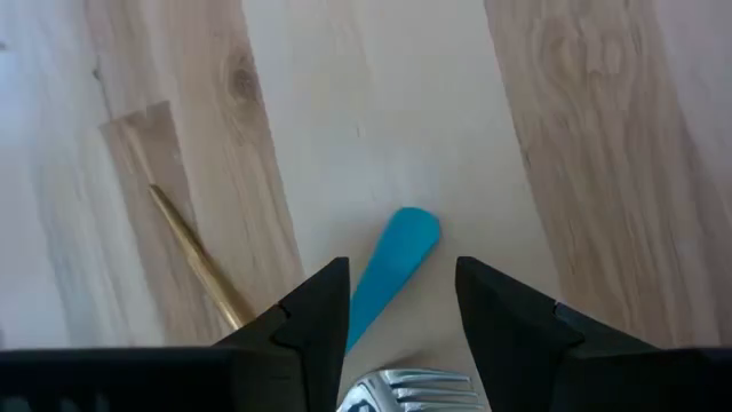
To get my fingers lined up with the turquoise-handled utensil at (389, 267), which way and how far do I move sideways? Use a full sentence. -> Compared with the fingertips, the turquoise-handled utensil at (389, 267) sits off to the side by 4 mm left.
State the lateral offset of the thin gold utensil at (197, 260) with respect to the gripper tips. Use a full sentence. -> I need to move sideways to line up with the thin gold utensil at (197, 260), and the move is 82 mm left.
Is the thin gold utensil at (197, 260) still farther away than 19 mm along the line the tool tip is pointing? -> yes
